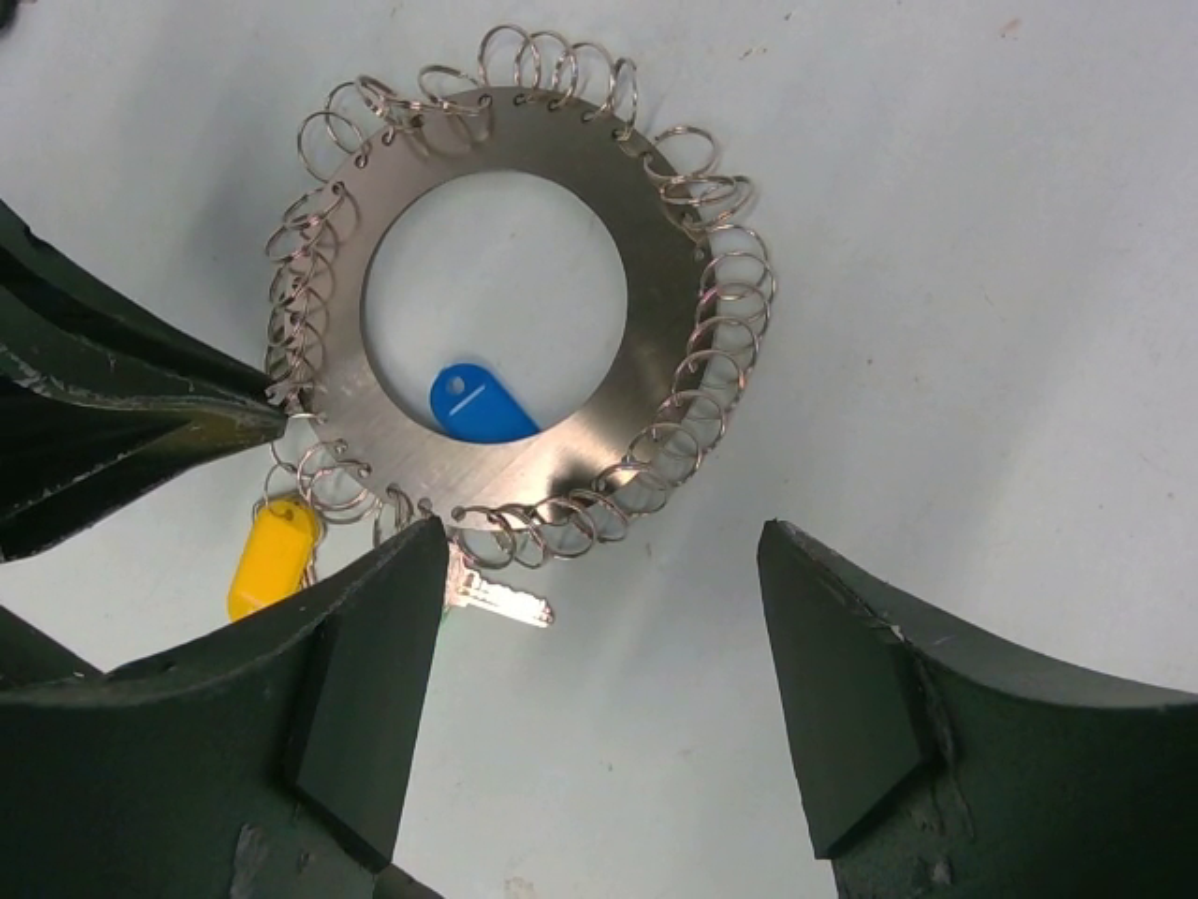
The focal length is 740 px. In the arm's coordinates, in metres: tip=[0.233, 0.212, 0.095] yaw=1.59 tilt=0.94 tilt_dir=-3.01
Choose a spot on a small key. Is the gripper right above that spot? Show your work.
Small key: at (468, 589)
Spot straight below the gripper: (644, 518)
Offset right in the picture ≈ -0.056 m
Offset up in the picture ≈ -0.023 m
Picture right, in the arm's axes = (cos(yaw), sin(yaw)) = (cos(1.59), sin(1.59)) = (-0.019, 1.000)
Picture up, in the arm's axes = (-sin(yaw), cos(yaw)) = (-1.000, -0.019)
Move = offset right × picture right + offset up × picture up = -0.056 × (-0.019, 1.000) + (-0.023) × (-1.000, -0.019) = (0.024, -0.056) m
Goal = tip + move = (0.233, 0.212) + (0.024, -0.056) = (0.257, 0.156) m
Distance to move = √(0.024² + (-0.056)²) = 0.061 m
Lined up (within 0.02 m)? 0.061 ≥ 0.02, so no
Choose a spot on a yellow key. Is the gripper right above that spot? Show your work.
Yellow key: at (285, 534)
Spot straight below the gripper: (644, 518)
Offset right in the picture ≈ -0.115 m
Offset up in the picture ≈ -0.005 m
Picture right, in the arm's axes = (cos(yaw), sin(yaw)) = (cos(1.59), sin(1.59)) = (-0.019, 1.000)
Picture up, in the arm's axes = (-sin(yaw), cos(yaw)) = (-1.000, -0.019)
Move = offset right × picture right + offset up × picture up = -0.115 × (-0.019, 1.000) + (-0.005) × (-1.000, -0.019) = (0.007, -0.115) m
Goal = tip + move = (0.233, 0.212) + (0.007, -0.115) = (0.240, 0.097) m
Distance to move = √(0.007² + (-0.115)²) = 0.115 m
Lined up (within 0.02 m)? 0.115 ≥ 0.02, so no
